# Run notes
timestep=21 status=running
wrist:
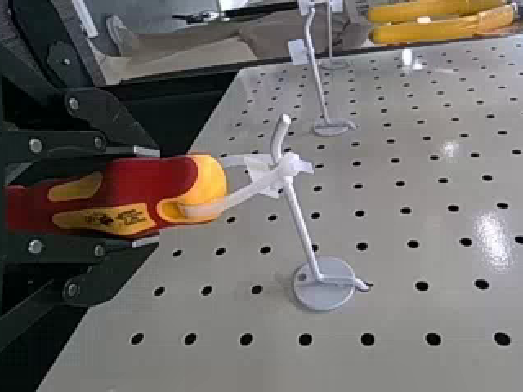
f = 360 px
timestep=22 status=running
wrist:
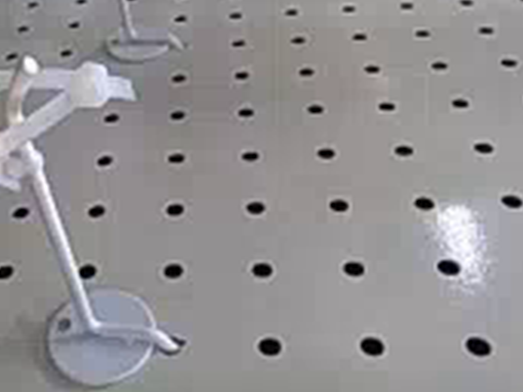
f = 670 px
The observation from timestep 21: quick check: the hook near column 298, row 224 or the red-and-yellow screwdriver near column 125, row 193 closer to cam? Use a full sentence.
In the depth comparison of the hook near column 298, row 224 and the red-and-yellow screwdriver near column 125, row 193, the closer one is the red-and-yellow screwdriver.

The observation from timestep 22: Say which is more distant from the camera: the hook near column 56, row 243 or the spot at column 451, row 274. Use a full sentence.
Of the pair the hook near column 56, row 243 and the spot at column 451, row 274, the one farther out is the spot at column 451, row 274.

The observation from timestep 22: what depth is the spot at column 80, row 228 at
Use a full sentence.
The camera is separated from the spot at column 80, row 228 by 234 mm.

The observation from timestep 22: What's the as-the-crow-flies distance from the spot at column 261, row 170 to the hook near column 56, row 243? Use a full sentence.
The distance separating the spot at column 261, row 170 and the hook near column 56, row 243 is roughly 109 mm.

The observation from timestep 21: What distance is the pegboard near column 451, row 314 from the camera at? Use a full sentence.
Relative to the camera, the pegboard near column 451, row 314 sits at a depth of 157 mm.

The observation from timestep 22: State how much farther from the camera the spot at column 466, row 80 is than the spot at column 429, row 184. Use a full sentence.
The extra depth of the spot at column 466, row 80 over the spot at column 429, row 184 is 51 mm.

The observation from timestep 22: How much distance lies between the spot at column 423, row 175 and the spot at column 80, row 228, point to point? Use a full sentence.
The real-world distance between the spot at column 423, row 175 and the spot at column 80, row 228 is approximately 126 mm.

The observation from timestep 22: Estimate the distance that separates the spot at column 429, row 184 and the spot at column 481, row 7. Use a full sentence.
The direct distance between the spot at column 429, row 184 and the spot at column 481, row 7 works out to 143 mm.

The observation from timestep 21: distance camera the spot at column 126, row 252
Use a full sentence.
By my estimate, the spot at column 126, row 252 is 139 mm from the camera.

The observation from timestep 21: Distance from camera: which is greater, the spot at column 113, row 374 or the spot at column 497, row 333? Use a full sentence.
Out of the spot at column 113, row 374 and the spot at column 497, row 333, the one further from the camera is the spot at column 113, row 374.

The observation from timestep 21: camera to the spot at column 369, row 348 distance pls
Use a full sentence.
Relative to the camera, the spot at column 369, row 348 sits at a depth of 154 mm.

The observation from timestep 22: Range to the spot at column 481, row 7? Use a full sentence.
Along the camera's viewing axis, the spot at column 481, row 7 is 356 mm out.

